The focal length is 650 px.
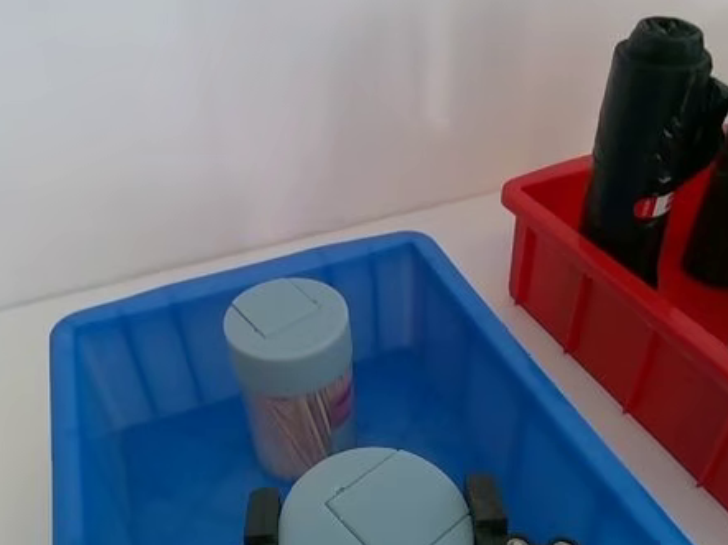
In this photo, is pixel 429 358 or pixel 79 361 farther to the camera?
pixel 429 358

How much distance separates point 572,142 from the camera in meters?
0.494

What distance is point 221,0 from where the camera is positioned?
0.343 metres

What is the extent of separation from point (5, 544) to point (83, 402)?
3.50 inches

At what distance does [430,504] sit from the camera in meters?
0.171

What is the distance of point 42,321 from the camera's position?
38.0 centimetres

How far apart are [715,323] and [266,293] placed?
0.260m

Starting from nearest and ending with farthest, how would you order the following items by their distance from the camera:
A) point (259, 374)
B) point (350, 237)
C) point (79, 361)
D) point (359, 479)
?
point (359, 479), point (259, 374), point (79, 361), point (350, 237)

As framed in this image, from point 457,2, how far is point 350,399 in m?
0.260

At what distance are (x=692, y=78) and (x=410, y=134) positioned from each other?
0.667 ft

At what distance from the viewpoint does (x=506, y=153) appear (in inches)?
18.75

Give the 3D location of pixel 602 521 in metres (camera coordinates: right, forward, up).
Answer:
(0.076, 0.206, -0.080)

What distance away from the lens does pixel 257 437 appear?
26.5 cm

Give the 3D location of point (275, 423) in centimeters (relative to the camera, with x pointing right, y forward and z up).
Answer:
(-3.4, 25.1, -5.9)

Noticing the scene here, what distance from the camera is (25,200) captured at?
0.359 metres

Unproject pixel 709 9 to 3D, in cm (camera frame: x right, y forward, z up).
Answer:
(24.6, 47.2, 18.8)

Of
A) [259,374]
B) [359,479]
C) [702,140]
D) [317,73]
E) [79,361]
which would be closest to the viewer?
[359,479]

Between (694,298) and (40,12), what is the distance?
38.2cm

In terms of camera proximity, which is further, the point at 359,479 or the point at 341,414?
the point at 341,414

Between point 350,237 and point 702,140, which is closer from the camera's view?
point 702,140

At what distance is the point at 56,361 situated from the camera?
244mm

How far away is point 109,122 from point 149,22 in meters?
0.058

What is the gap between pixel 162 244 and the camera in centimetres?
40.9
